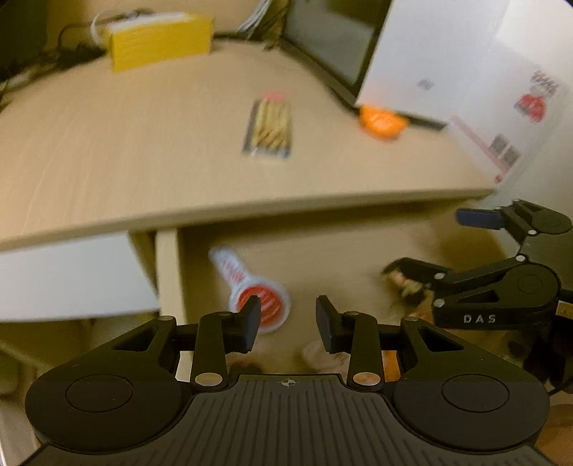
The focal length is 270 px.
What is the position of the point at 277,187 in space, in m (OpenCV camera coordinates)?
(-0.009, -0.042, 0.218)

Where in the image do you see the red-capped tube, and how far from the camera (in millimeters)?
[250, 286], 283 millimeters

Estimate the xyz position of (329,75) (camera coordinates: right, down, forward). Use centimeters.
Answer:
(6.3, -25.8, 36.5)

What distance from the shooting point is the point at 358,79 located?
301mm

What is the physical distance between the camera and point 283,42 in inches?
19.74

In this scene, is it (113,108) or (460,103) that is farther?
(460,103)

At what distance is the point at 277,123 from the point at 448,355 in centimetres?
24.3

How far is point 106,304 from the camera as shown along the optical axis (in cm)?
25.9

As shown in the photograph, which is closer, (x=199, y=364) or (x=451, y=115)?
(x=199, y=364)

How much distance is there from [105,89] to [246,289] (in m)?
0.36

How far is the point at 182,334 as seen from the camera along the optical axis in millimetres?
90

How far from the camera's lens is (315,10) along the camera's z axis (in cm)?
36.0

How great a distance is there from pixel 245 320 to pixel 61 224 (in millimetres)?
172

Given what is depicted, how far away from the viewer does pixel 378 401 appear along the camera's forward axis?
0.171ft

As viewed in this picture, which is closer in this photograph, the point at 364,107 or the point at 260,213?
the point at 260,213

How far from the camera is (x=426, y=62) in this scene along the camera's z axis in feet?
0.91

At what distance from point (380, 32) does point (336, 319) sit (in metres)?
0.32

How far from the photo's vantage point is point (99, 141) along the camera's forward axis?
0.21 metres
